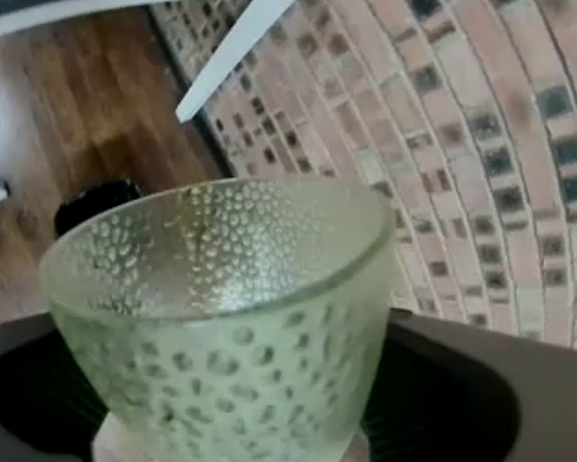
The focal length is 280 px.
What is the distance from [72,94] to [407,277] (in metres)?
1.232

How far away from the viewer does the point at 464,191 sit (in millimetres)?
505

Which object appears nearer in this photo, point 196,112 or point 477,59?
point 477,59

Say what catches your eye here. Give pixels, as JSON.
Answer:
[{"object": "bin", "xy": [96, 204]}, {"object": "pale green dimpled glass cup", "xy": [226, 332]}]

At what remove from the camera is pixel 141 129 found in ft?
2.885

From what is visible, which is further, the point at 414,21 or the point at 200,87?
the point at 200,87

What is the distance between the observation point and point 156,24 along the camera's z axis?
82.4 centimetres

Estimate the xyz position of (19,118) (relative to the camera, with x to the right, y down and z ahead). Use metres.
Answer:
(-0.913, -0.347, 0.614)

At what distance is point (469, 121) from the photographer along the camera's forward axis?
42.5 cm

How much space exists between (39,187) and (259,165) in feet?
2.486

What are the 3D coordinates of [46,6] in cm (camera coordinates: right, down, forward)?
(-23.4, -21.3, 14.8)

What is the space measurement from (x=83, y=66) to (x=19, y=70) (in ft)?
0.817

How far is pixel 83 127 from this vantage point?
0.753m

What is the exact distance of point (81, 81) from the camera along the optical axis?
0.730 metres

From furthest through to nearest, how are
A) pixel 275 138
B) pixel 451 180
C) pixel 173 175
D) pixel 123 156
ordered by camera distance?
1. pixel 173 175
2. pixel 123 156
3. pixel 275 138
4. pixel 451 180

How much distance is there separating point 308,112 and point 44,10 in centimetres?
57.3

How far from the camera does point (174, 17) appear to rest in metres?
0.736

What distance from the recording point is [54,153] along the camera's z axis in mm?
701
